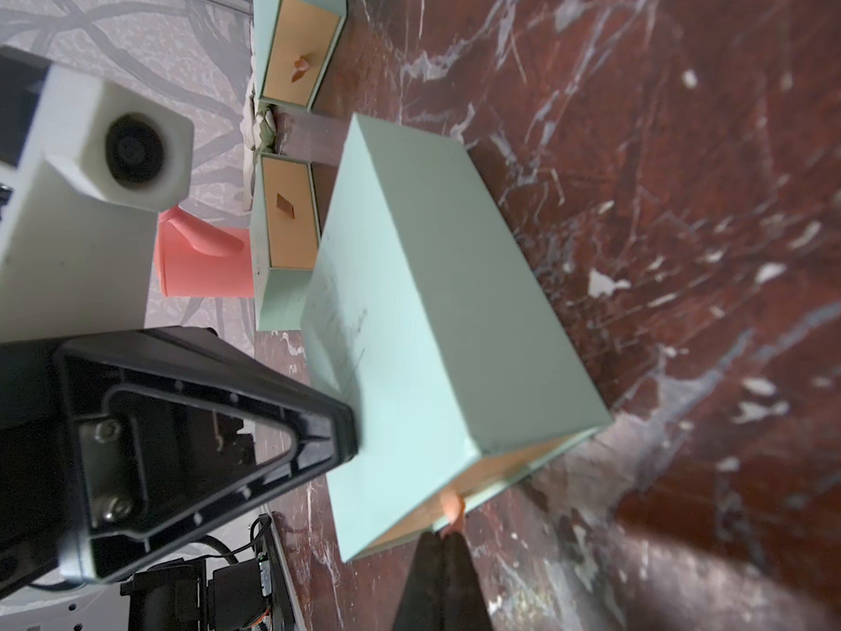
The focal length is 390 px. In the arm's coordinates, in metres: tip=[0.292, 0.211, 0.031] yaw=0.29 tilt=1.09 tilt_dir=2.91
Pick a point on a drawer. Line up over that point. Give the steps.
Drawer: pixel (307, 23)
Spot straight below the gripper: (516, 523)
Error right in the picture ≈ -0.145 m
Error up in the picture ≈ 0.208 m
Picture right, in the arm's axes = (cos(yaw), sin(yaw)) = (cos(0.29), sin(0.29)) = (0.958, 0.286)
Picture up, in the arm's axes = (-sin(yaw), cos(yaw)) = (-0.286, 0.958)
Move = error right × picture right + error up × picture up = -0.145 × (0.958, 0.286) + 0.208 × (-0.286, 0.958) = (-0.198, 0.158) m
Goal = tip + move = (0.292, 0.211) + (-0.198, 0.158) = (0.094, 0.369) m
Distance to move = √((-0.198)² + 0.158²) = 0.253 m
Already lined up (within 0.02 m)? 0.253 ≥ 0.02, so no
